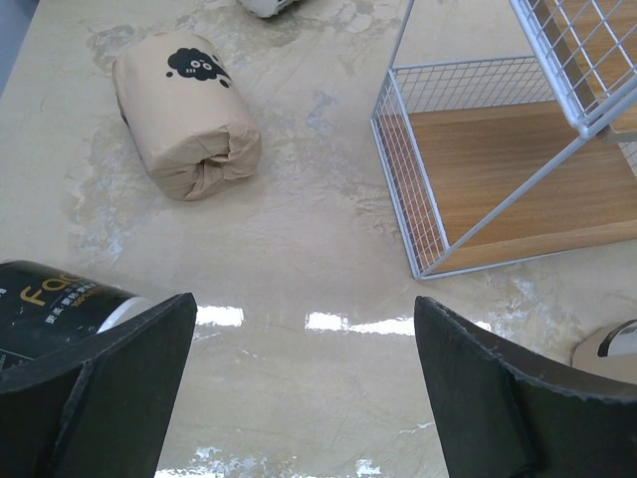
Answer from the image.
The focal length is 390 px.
Find the left/right offset of the beige roll at (187, 115) relative to the tips of the gripper. Answer: It's 103 mm left.
From the fingertips, how far forward (along the gripper axis) is the beige roll at (187, 115)? Answer: 209 mm along the approach axis.
